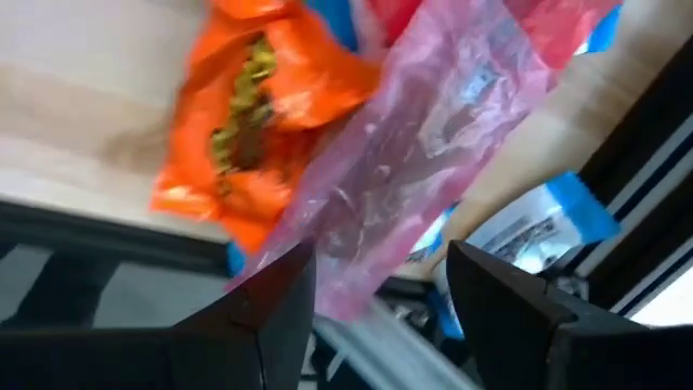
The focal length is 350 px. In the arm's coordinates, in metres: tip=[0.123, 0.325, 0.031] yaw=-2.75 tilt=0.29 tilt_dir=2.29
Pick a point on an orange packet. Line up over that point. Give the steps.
Orange packet: pixel (249, 130)
Going straight down, the gripper lands at: (371, 186)
Gap right in the picture ≈ -0.039 m
Gap up in the picture ≈ 0.036 m
Picture right, in the arm's axes = (cos(yaw), sin(yaw)) = (cos(-2.75), sin(-2.75)) = (-0.924, -0.382)
Picture up, in the arm's axes = (-sin(yaw), cos(yaw)) = (0.382, -0.924)
Move = gap right × picture right + gap up × picture up = -0.039 × (-0.924, -0.382) + 0.036 × (0.382, -0.924) = (0.050, -0.018) m
Goal = tip + move = (0.123, 0.325) + (0.050, -0.018) = (0.173, 0.307) m
Distance to move = √(0.050² + (-0.018)²) = 0.053 m
Lined up to begin with (within 0.02 m)? 0.053 ≥ 0.02, so no
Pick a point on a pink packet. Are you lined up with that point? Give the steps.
Pink packet: pixel (433, 184)
Going straight down, the gripper lands at: (371, 186)
Gap right in the picture ≈ 0.013 m
Gap up in the picture ≈ 0.021 m
Picture right, in the arm's axes = (cos(yaw), sin(yaw)) = (cos(-2.75), sin(-2.75)) = (-0.924, -0.382)
Picture up, in the arm's axes = (-sin(yaw), cos(yaw)) = (0.382, -0.924)
Move = gap right × picture right + gap up × picture up = 0.013 × (-0.924, -0.382) + 0.021 × (0.382, -0.924) = (-0.004, -0.024) m
Goal = tip + move = (0.123, 0.325) + (-0.004, -0.024) = (0.119, 0.301) m
Distance to move = √((-0.004)² + (-0.024)²) = 0.024 m
Lined up (within 0.02 m)? 0.024 ≥ 0.02, so no
